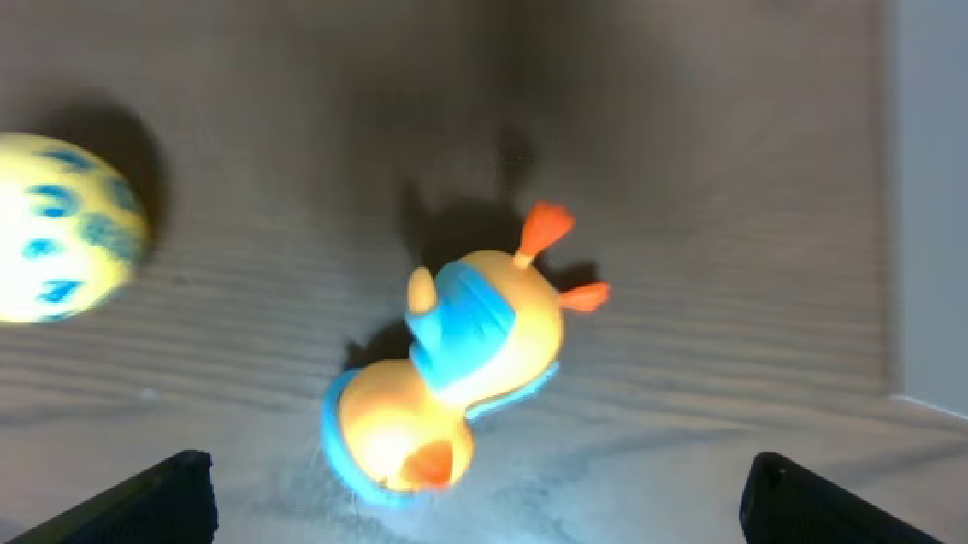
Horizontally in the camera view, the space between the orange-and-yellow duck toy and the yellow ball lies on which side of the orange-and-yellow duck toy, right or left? left
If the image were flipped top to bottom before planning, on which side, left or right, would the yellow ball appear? left
